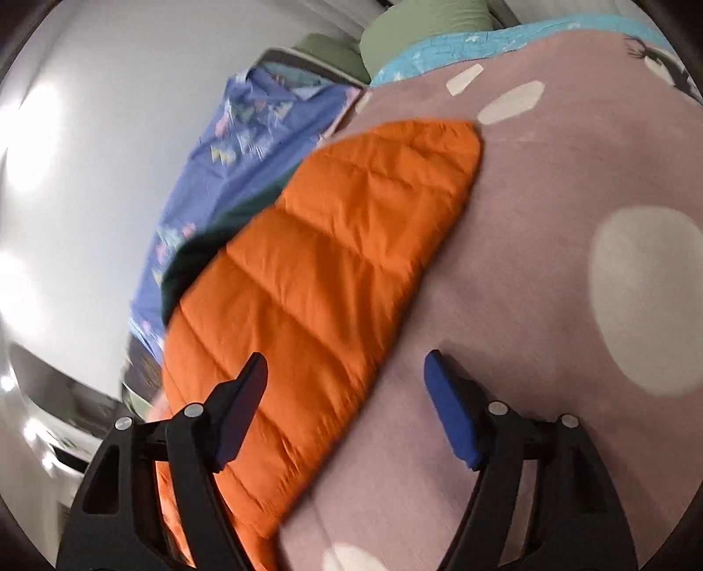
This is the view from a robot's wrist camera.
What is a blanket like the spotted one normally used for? Keeping someone warm
What's the z-distance of the orange sleeve @ [330, 264] from the camera (centimeters)? Tell me briefly. It's about 17.9 cm away.
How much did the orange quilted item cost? The photo doesn't show what the orange quilted item cost, so I can't tell.
Now determine: the spot at [148, 325] or the spot at [266, 491], which is farther from the camera? Tell me briefly. The spot at [148, 325] is deeper.
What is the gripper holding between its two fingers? Nothing; its fingers are open
Looking at this photo, what's the depth of the mauve dotted blanket @ [571, 264] (centimeters)? Tell me briefly. The mauve dotted blanket @ [571, 264] sits about 9.5 cm away.
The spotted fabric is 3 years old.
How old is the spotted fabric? The spotted fabric is 3 years old.
